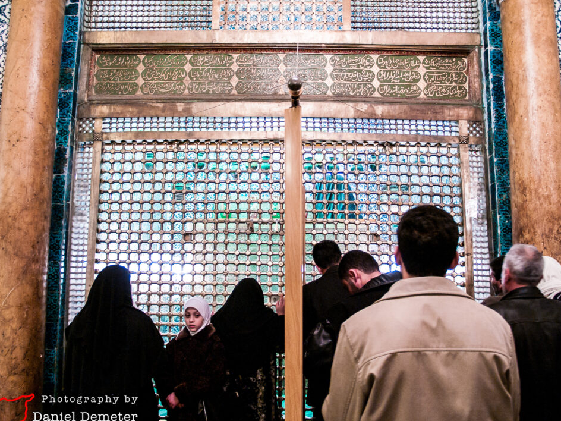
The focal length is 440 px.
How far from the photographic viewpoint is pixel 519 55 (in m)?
3.23

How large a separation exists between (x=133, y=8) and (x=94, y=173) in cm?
148

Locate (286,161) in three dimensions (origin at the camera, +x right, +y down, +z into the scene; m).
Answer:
(0.02, -0.17, 1.56)

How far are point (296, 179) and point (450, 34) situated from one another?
2.86 metres

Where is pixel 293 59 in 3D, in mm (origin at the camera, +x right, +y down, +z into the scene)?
(105, -1240, 3665)

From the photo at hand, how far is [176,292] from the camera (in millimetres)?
3328

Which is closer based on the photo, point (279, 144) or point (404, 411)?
point (404, 411)

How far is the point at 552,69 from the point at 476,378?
2.96 m

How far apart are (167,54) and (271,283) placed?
2084 mm

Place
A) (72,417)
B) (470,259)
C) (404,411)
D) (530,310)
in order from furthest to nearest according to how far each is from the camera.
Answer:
(470,259) → (72,417) → (530,310) → (404,411)

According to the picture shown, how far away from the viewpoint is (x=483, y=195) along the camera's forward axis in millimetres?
3443

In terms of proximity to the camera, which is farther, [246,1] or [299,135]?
[246,1]

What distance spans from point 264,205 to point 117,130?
1.34 meters

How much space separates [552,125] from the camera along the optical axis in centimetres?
309

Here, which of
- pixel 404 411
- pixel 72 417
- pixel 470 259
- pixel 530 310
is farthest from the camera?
pixel 470 259

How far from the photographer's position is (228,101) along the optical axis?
11.7 ft

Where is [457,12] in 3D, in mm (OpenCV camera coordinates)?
(1495, -1675, 3769)

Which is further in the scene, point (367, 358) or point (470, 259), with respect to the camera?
point (470, 259)

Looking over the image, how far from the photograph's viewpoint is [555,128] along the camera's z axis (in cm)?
309

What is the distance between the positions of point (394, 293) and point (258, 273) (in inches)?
90.9

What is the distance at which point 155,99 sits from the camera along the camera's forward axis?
11.8ft

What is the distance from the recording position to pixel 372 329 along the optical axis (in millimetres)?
1077

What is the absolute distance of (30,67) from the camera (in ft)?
10.5
